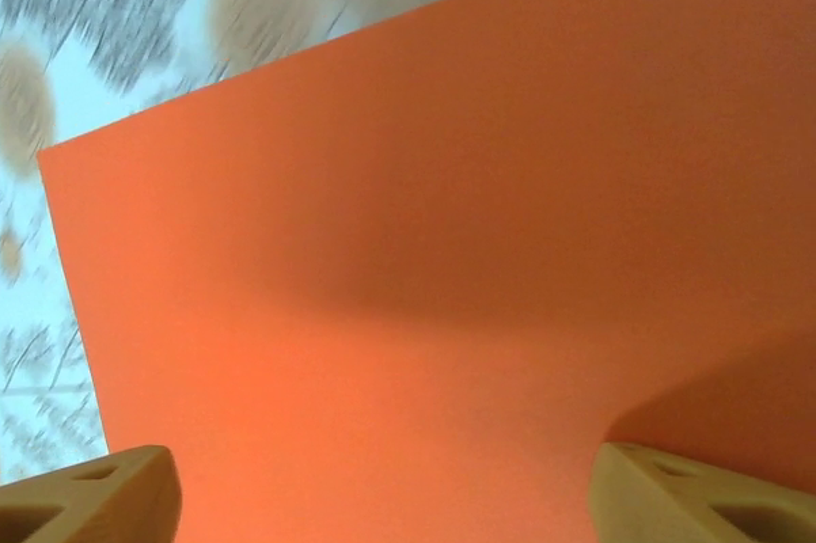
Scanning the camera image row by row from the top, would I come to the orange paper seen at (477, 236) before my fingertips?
yes
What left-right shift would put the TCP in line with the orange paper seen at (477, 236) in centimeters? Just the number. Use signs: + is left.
-1.6
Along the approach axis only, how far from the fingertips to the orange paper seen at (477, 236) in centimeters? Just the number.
2.1
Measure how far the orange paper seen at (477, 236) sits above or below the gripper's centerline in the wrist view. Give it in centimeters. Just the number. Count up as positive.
3.6
